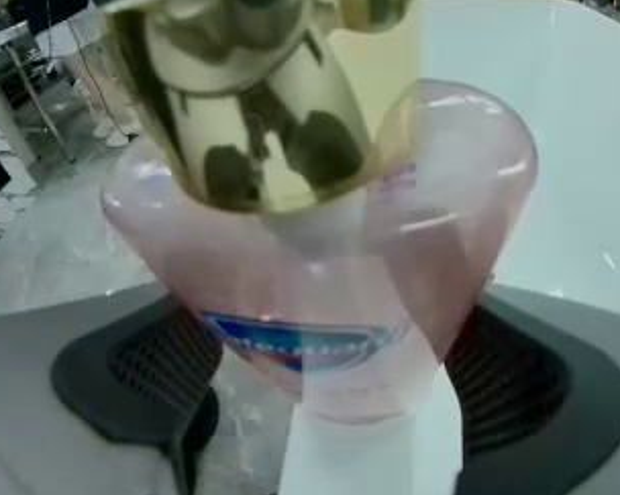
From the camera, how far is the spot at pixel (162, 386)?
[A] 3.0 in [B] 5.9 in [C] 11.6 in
A
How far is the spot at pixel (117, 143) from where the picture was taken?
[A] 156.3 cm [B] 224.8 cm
A
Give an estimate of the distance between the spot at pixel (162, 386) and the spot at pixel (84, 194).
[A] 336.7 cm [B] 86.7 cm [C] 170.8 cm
C
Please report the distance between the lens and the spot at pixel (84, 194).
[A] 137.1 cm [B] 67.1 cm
A
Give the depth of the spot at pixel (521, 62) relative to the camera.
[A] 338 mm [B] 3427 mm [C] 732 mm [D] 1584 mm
C
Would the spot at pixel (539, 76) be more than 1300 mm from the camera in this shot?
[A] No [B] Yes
A
